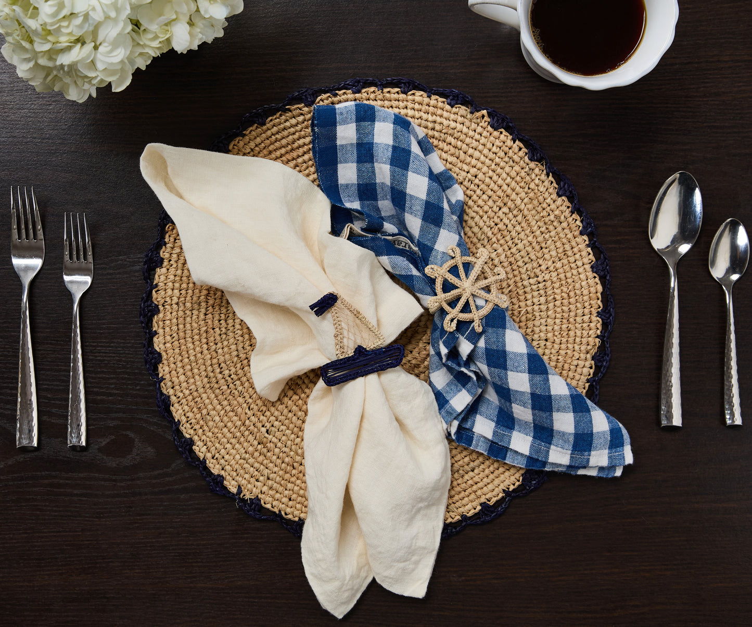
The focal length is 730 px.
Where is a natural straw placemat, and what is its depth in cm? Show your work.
Position in the image: (491, 222)
Endpoints: (171, 417), (574, 196)
Size in pixels = sqrt((574 - 171)^2 + (417 - 196)^2) = 460 px
True size ≈ 37.2 cm
Distance = focal length * true size / size in pixels = 730 * 37.2 / 460 = 59.0 cm
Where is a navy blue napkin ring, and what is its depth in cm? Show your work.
Position in the image: (358, 354)
Endpoints: (309, 306), (378, 372)
Size in pixels = sqrt((378 - 309)^2 + (372 - 306)^2) = 95 px
True size ≈ 7.3 cm
Distance = focal length * true size / size in pixels = 730 * 7.3 / 95 = 56.1 cm
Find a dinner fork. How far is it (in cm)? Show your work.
Position in the image: (26, 272)
Endpoints: (24, 189), (26, 449)
Size in pixels = sqrt((26 - 24)^2 + (449 - 189)^2) = 260 px
True size ≈ 21.1 cm
Distance = focal length * true size / size in pixels = 730 * 21.1 / 260 = 59.2 cm
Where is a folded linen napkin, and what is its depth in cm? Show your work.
Position in the image: (347, 418)
Endpoints: (223, 155), (422, 596)
Size in pixels = sqrt((422 - 223)^2 + (596 - 155)^2) = 484 px
True size ≈ 37.4 cm
Distance = focal length * true size / size in pixels = 730 * 37.4 / 484 = 56.4 cm
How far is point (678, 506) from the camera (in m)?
0.605
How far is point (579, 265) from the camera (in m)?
0.594
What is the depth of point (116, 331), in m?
0.603
